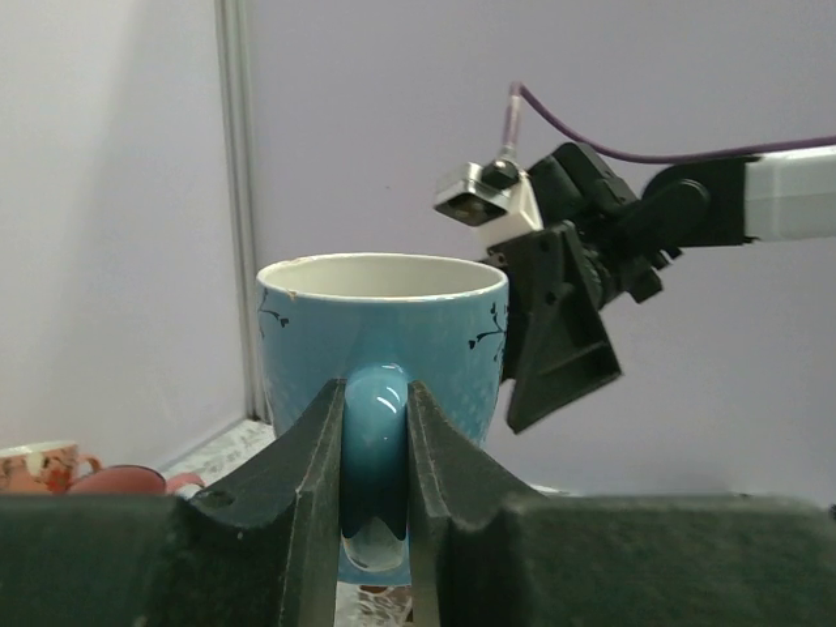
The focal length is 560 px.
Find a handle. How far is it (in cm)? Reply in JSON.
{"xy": [374, 418], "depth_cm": 12.5}
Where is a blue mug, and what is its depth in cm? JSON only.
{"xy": [382, 320], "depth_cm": 15.0}
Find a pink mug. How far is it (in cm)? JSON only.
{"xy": [120, 480], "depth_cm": 53.6}
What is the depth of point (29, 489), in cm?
49.3
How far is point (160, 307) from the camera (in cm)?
80.2
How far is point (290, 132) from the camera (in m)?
0.88
